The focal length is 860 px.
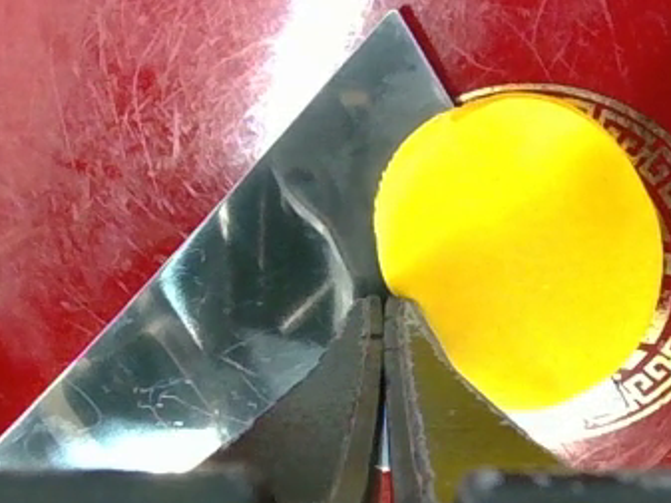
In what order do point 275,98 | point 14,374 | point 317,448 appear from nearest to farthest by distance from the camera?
point 317,448 → point 275,98 → point 14,374

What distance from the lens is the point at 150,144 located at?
6.85 inches

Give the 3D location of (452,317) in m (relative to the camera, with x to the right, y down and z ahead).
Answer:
(0.019, 0.011, 0.140)

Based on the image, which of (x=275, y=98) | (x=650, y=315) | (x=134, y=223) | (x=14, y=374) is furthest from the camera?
(x=14, y=374)

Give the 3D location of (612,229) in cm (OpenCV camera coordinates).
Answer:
(4.4, -0.3, 13.3)

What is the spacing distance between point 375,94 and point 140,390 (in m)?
0.074

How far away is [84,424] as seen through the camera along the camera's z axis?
17.5 centimetres

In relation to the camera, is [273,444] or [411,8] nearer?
[273,444]

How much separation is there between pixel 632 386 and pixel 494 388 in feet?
0.107

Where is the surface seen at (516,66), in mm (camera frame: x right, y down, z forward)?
(31, -32, 144)

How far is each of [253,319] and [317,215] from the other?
2.3 centimetres

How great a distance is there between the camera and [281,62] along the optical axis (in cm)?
15.7

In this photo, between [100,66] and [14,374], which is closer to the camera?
[100,66]

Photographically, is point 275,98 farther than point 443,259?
Yes

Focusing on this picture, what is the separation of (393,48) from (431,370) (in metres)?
0.065

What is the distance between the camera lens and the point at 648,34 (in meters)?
0.136

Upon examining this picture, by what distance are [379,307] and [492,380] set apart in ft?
0.075

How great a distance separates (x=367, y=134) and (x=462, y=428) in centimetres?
7.5

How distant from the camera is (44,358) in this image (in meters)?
0.202

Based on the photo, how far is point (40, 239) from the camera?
0.627 feet

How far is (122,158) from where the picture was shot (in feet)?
0.582

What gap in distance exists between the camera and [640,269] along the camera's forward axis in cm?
13.3

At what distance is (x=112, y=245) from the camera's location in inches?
7.29
